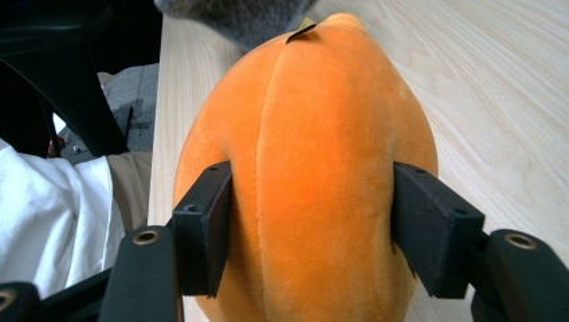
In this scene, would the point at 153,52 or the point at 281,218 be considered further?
the point at 153,52

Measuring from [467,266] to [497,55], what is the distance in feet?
0.825

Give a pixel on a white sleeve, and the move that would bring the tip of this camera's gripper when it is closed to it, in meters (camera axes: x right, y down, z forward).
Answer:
[47, 215], offset (-0.221, 0.042, 0.147)

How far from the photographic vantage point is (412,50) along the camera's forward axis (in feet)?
0.883

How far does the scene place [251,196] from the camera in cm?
8.1

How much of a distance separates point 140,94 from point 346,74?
162.4 centimetres

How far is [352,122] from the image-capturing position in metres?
0.083

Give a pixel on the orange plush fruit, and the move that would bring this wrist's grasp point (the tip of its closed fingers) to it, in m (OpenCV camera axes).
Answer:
(309, 121), offset (-0.002, -0.018, -0.030)

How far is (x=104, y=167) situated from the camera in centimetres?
34.6

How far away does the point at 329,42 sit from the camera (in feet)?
0.325

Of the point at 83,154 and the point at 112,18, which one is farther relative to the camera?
the point at 83,154

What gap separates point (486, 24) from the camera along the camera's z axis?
0.891ft

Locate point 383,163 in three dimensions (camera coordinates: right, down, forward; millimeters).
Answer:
(29, 1, 85)

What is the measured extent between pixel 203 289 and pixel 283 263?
0.068 ft

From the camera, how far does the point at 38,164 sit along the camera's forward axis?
12.21 inches

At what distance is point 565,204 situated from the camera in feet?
0.531

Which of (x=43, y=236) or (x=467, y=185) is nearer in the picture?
(x=467, y=185)

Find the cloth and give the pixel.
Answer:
(235,16)

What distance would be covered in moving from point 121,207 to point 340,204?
1.032ft

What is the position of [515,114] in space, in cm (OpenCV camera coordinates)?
(16.3, -3.3, 20.4)
